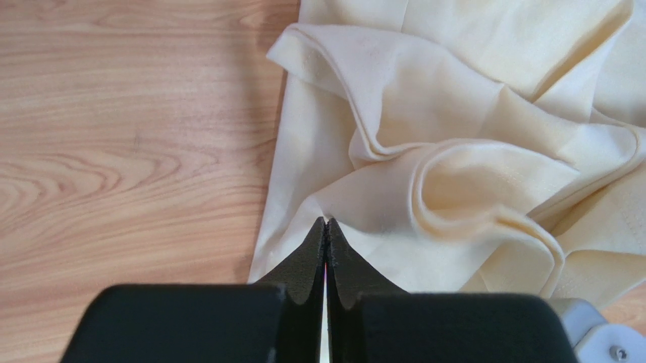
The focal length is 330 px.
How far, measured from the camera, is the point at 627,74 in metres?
0.18

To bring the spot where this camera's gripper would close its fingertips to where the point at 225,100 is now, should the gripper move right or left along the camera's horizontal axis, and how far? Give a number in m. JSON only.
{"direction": "left", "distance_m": 0.046}

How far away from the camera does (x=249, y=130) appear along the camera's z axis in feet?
0.52

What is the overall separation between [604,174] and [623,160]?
11mm

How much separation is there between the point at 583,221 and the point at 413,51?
0.16 metres

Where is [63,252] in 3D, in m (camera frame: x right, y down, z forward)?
(-0.142, 0.037, 0.174)

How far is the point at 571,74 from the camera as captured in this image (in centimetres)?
16.9

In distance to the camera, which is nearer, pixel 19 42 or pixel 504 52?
pixel 19 42

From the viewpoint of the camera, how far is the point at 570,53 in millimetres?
167

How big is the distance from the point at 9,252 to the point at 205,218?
10.0 centimetres

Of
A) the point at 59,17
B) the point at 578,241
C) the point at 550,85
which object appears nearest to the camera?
the point at 59,17

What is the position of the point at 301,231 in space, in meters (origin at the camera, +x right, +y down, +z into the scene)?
(-0.014, 0.025, 0.176)

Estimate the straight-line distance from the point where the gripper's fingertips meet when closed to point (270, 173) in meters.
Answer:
0.04

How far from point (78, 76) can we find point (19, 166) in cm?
5.4

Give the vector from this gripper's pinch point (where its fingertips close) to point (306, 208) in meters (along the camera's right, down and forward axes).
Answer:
(-0.010, -0.007, 0.017)

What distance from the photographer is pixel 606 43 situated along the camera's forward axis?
0.16m

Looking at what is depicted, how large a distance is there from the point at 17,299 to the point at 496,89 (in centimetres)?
28.5

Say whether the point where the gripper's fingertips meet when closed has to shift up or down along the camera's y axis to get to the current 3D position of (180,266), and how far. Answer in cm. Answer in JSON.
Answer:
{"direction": "down", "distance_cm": 2.9}

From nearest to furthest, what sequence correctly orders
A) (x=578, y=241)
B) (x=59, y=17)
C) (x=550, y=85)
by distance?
(x=59, y=17)
(x=550, y=85)
(x=578, y=241)

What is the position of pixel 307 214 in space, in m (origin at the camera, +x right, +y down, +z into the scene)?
(-0.010, 0.015, 0.166)

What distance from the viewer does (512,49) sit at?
161 mm

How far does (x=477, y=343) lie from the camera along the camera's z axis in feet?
0.10

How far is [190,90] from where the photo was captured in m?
0.15

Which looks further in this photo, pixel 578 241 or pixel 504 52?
pixel 578 241

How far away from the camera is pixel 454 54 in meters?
0.16

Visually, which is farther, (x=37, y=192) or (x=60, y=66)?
(x=37, y=192)

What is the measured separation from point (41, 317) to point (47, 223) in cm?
7.1
